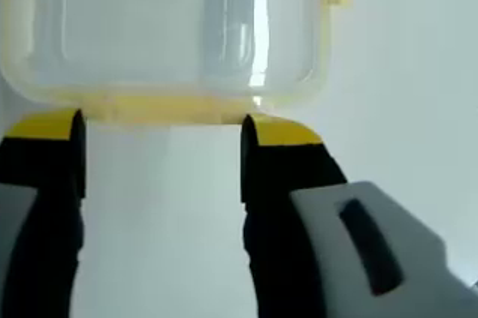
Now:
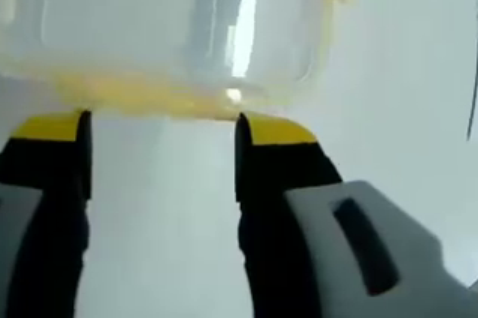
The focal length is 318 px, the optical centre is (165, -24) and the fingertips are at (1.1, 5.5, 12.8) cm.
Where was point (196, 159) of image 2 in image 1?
[204, 164]
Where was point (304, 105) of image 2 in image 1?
[308, 105]
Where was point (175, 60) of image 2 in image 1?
[187, 68]
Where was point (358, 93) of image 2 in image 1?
[365, 87]
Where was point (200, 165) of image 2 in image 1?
[211, 167]
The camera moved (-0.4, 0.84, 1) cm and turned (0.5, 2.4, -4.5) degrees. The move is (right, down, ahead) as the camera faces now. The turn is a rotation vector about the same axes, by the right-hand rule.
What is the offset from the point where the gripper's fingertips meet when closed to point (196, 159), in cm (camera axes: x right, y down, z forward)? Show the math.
Match in image 1: (204, 164)
Lens distortion: too large to triangulate
Depth by eye ≈ 16.4 cm
Right of the camera ≈ 1.8 cm
Down from the camera ≈ 10.8 cm
Offset = (right, down, depth) - fingertips = (1.8, 10.8, 16.4) - (1.1, 5.5, 12.8) = (0.7, 5.3, 3.6) cm
Would the fingertips close on that exact spot? no
